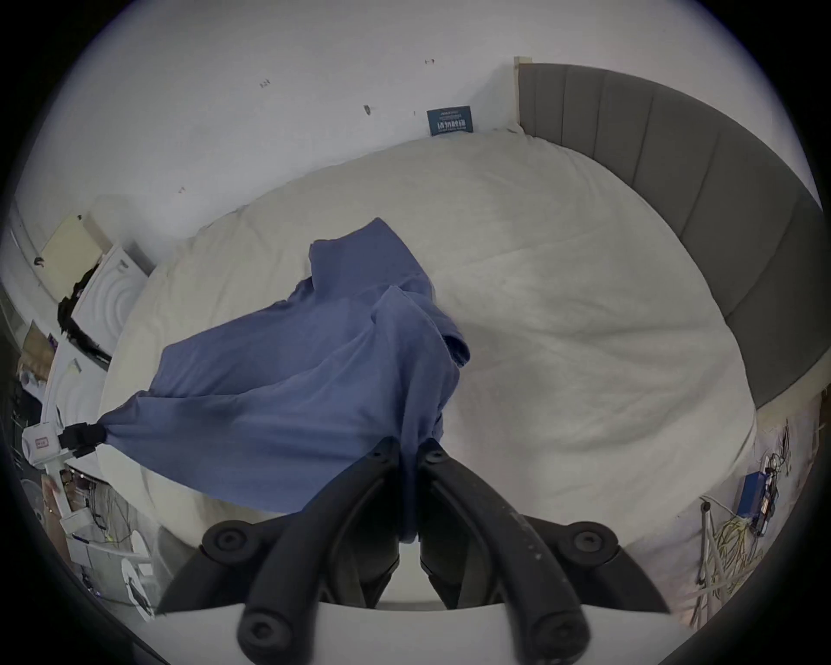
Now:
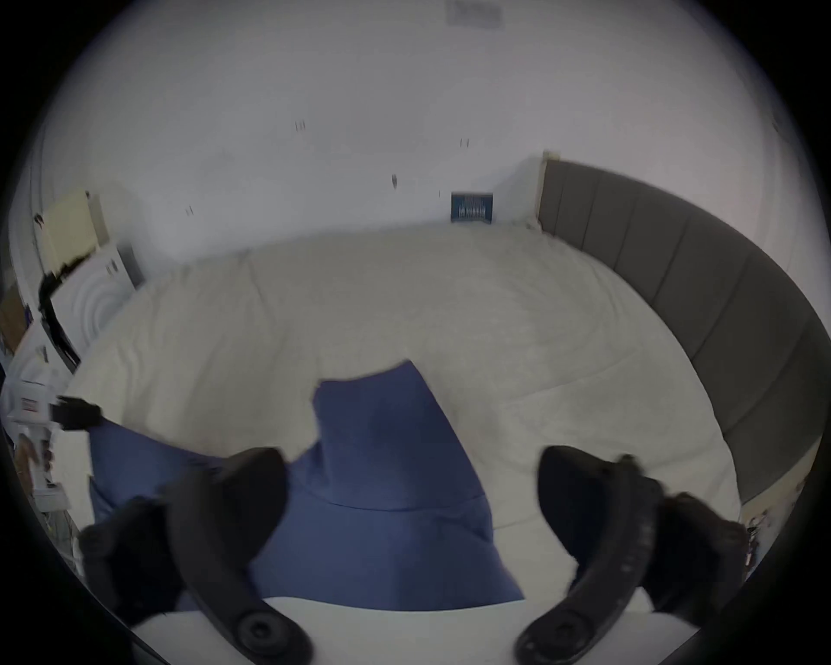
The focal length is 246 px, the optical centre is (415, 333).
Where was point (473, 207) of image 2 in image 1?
[451, 120]
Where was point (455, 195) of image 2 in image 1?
[430, 112]
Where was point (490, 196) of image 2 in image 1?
[467, 108]
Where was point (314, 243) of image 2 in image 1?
[301, 182]
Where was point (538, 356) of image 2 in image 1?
[501, 228]
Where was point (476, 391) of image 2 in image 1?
[438, 259]
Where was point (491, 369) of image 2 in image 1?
[453, 242]
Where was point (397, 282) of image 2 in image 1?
[373, 193]
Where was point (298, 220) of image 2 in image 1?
[284, 167]
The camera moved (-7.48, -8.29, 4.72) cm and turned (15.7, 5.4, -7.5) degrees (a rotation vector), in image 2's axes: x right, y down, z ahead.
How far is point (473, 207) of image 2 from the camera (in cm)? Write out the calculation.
In image 1: (451, 120)
Lens distortion: too large to triangulate
Estimated depth: about 90.1 cm
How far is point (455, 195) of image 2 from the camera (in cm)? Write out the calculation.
In image 1: (430, 112)
Lens distortion: too large to triangulate
Estimated depth: about 86.7 cm
